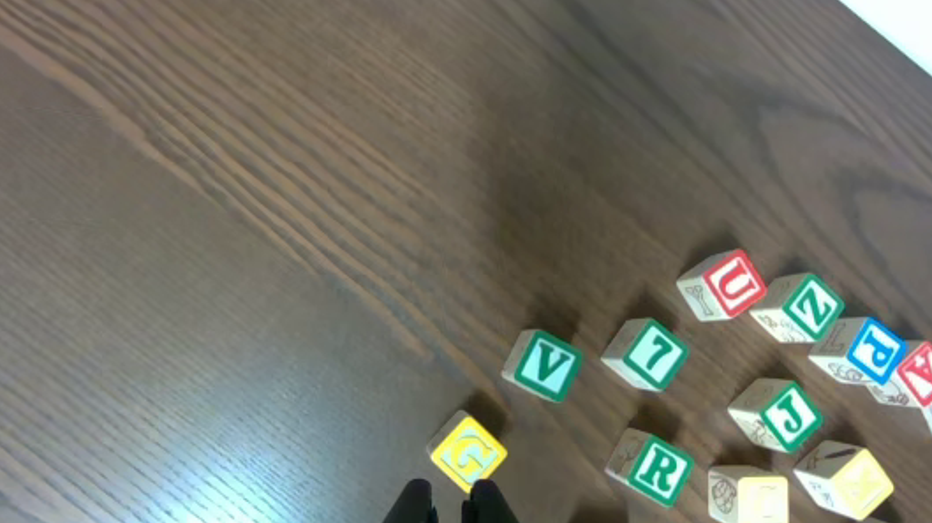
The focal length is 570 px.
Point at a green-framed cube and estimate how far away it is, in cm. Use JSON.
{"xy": [543, 361], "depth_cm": 30.3}
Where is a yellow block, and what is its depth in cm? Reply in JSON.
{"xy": [469, 453], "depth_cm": 29.6}
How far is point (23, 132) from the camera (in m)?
0.31
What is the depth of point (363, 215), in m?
0.33
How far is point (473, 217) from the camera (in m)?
0.33
